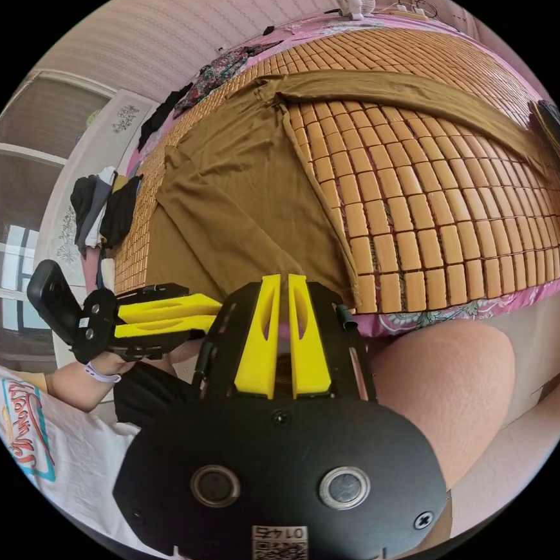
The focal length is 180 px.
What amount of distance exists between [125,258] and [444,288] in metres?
0.975

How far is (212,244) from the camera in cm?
30.2

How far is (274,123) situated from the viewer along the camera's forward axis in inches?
10.90

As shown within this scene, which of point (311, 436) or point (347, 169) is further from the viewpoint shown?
point (347, 169)

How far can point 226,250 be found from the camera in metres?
0.281

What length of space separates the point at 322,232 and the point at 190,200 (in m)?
0.318

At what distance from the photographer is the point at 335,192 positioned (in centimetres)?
21.2

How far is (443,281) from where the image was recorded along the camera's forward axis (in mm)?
146

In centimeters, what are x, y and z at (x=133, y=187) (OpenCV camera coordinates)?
(-72.1, -44.5, 64.1)

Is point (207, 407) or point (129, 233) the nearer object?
point (207, 407)

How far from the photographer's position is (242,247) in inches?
10.45

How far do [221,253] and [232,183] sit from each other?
0.456 ft

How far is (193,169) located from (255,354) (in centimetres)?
50.0

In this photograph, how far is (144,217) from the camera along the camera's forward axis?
543mm

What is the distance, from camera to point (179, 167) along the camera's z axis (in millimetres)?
437

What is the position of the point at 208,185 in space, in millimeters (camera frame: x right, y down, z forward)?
(-152, -200, 334)

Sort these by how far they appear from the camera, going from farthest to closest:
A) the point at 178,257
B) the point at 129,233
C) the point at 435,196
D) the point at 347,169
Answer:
the point at 129,233 > the point at 178,257 > the point at 347,169 > the point at 435,196

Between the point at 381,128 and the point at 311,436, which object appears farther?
the point at 381,128

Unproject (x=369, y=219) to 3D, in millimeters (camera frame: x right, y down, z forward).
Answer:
(105, -71, 190)

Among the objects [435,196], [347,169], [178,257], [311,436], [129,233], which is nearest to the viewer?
[311,436]

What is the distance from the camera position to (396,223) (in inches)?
6.84

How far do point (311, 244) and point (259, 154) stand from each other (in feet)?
0.686

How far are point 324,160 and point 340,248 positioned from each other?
13.7 centimetres
